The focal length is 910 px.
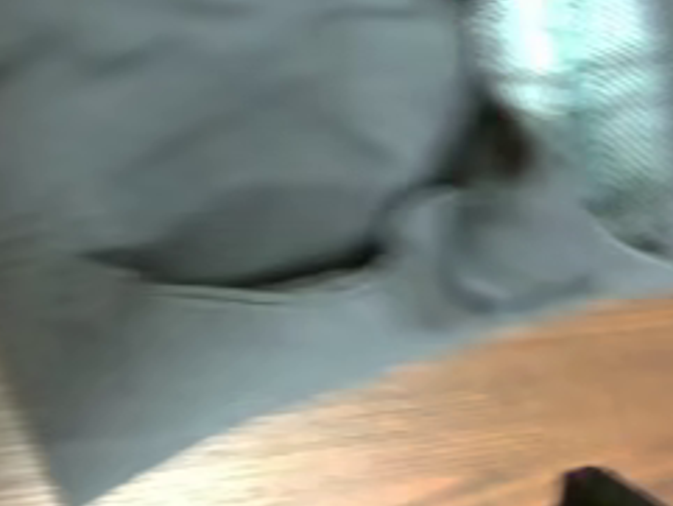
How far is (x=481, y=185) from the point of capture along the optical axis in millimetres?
321

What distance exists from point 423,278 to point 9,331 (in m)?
0.143

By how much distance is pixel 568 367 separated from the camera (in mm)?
355

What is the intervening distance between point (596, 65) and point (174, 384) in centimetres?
17.7

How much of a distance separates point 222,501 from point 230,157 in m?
0.128

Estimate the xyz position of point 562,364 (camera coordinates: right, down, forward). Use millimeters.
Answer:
(83, 41, 354)

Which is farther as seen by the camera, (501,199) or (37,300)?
(501,199)

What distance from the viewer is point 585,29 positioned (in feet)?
0.972

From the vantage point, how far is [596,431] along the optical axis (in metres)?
0.367

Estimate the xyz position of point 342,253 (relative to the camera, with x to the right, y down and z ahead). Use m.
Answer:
(0.001, 0.000, 0.316)

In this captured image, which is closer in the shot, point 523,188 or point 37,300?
point 37,300

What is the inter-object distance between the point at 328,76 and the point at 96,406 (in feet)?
0.450

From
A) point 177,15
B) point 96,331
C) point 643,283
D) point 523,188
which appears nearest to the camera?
point 177,15

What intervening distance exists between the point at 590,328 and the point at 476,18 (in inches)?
4.94

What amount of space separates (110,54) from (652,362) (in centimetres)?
23.3

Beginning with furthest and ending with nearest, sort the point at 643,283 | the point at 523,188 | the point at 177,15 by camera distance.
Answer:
the point at 643,283 > the point at 523,188 > the point at 177,15

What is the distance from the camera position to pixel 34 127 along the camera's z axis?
0.275 meters

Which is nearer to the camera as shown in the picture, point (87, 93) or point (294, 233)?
point (87, 93)

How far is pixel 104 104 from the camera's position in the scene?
27.8 centimetres

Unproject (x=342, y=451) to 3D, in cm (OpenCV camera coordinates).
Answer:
(0.1, 7.2, 34.1)

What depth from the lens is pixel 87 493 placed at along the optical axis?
32.0cm

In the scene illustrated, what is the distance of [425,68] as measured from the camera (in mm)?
302

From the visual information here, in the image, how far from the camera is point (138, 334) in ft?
1.004
